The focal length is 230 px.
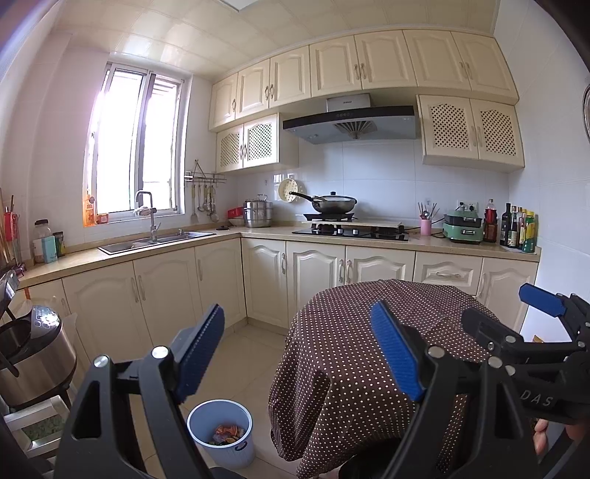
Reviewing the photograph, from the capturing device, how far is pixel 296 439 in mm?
454

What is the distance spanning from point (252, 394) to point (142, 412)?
0.65 metres

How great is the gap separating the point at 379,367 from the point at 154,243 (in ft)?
4.52

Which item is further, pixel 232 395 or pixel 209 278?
pixel 209 278

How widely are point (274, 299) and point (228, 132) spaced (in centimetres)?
162.0

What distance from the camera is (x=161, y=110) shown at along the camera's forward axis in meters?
1.57

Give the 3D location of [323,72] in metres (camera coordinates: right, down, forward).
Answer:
(0.196, -1.266, 1.297)

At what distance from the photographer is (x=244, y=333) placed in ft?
5.57

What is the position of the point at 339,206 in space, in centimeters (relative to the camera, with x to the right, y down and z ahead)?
(29.8, -27.4, 155.3)

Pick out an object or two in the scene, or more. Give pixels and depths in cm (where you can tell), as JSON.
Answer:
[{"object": "steel cooker", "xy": [30, 354]}, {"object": "sink", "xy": [155, 240]}, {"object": "light blue trash bin", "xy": [221, 429], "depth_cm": 68.2}, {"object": "table", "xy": [354, 354], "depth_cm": 40.0}, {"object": "wok", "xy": [332, 205], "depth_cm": 154.2}]

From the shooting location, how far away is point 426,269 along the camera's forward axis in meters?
1.10

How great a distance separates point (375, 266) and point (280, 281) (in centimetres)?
68.0

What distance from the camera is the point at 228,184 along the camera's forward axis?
2233 mm

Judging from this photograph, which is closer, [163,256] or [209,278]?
[163,256]

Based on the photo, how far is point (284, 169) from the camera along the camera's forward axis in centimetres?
203.5

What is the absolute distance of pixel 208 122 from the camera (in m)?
1.92

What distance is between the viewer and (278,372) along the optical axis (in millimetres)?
520
